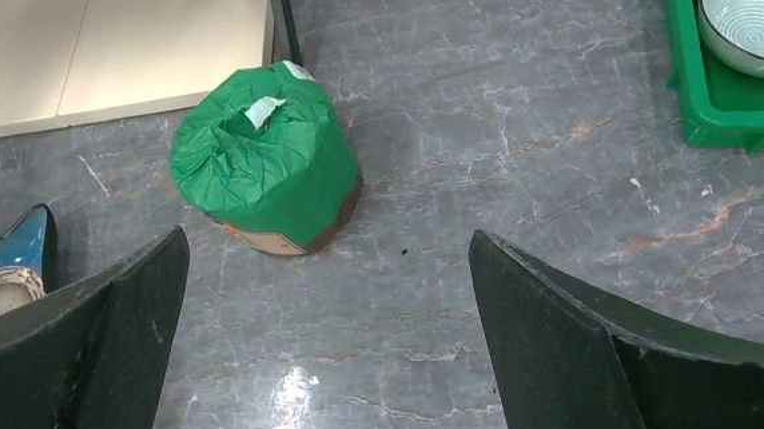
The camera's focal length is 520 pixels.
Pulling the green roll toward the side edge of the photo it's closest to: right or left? left
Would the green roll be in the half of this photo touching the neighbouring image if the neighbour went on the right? no
